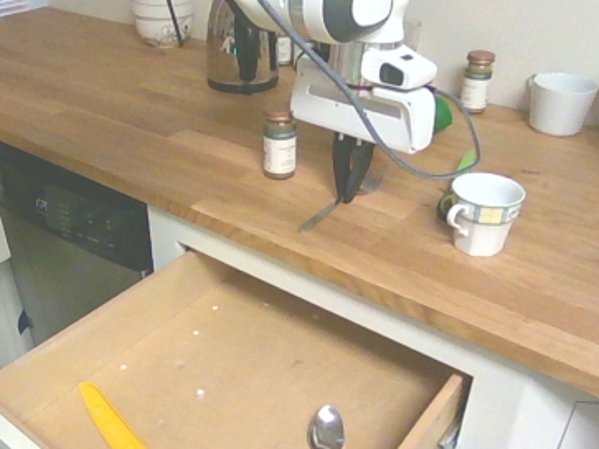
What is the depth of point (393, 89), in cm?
74.8
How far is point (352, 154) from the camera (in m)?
0.838
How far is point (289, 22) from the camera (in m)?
0.695
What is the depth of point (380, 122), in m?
0.785
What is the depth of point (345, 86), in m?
0.787
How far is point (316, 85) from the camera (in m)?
0.838
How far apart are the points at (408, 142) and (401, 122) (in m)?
0.025
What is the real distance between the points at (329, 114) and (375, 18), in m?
0.171
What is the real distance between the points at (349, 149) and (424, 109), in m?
0.124
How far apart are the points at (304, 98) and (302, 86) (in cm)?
1.5
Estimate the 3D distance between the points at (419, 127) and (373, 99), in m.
0.071
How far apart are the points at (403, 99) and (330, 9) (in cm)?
15.3
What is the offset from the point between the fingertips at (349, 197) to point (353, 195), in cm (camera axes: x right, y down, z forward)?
0.5, -0.2, -1.2
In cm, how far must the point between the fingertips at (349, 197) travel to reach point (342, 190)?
1.7
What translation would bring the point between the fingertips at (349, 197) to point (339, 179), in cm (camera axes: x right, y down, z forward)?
-1.6, -2.4, -1.3
